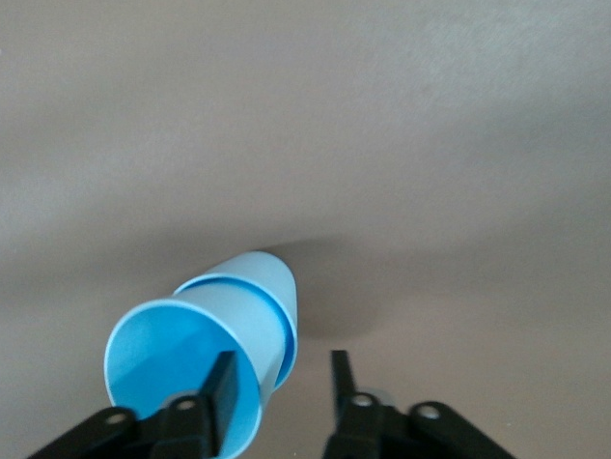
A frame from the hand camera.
How far off is the spot at pixel column 252, row 137 from whoever took this picture? A rough figure will do.
Answer:
Looks like 26 centimetres.
Can you tell me which is farther away, the spot at pixel column 507, row 390 or the spot at pixel column 202, row 388?
Answer:
The spot at pixel column 507, row 390 sits farther back.
Which would the camera see as farther away: the spot at pixel column 265, row 47 or the spot at pixel column 46, row 407?
Answer:
The more distant is the spot at pixel column 46, row 407.
In the actual world, the spot at pixel column 108, row 154 is how far from the spot at pixel column 265, row 47? A rough figure will do.
Answer:
I get 14 centimetres.
Checking: how far is the spot at pixel column 339, row 276 from my camera right now? A rough figure will do.
Answer:
The camera is 27 centimetres from the spot at pixel column 339, row 276.
